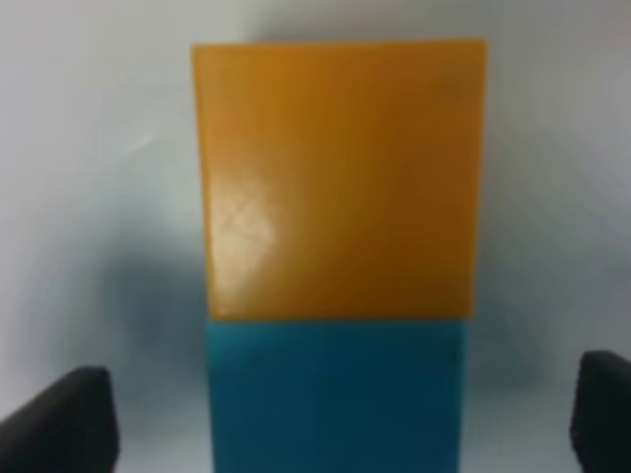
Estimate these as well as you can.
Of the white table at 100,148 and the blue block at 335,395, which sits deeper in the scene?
the white table
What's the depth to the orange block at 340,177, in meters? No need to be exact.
about 0.09 meters
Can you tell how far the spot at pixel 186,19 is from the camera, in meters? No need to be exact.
about 0.12 meters
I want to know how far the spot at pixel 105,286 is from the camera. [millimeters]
about 136 millimeters
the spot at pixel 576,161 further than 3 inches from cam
yes
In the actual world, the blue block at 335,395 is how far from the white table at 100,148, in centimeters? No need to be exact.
about 7 centimeters
